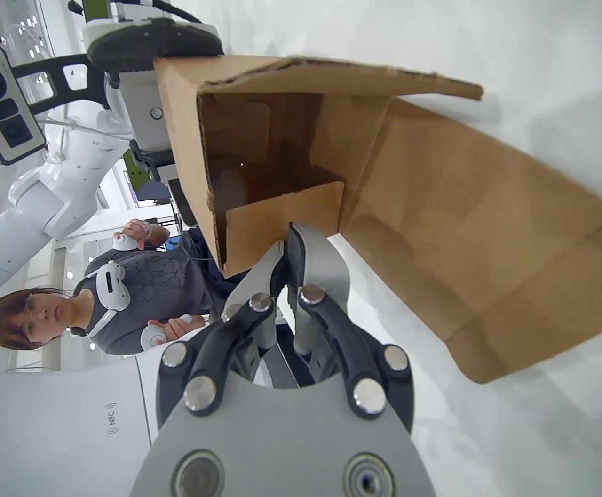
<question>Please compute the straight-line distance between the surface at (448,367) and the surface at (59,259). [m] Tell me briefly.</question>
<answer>Just about 6.440 meters.</answer>
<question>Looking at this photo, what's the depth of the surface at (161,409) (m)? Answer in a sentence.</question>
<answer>I'd say 0.057 meters.</answer>
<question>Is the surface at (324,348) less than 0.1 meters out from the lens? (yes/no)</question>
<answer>yes</answer>
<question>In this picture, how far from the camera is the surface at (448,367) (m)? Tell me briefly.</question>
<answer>Roughly 0.101 meters from the viewpoint.</answer>
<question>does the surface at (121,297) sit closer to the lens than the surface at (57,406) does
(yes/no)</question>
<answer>no</answer>
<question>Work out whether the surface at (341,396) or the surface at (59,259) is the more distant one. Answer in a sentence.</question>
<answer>The surface at (59,259), it's more distant.</answer>
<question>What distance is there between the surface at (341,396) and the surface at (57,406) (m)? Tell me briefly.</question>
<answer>~0.418 meters</answer>
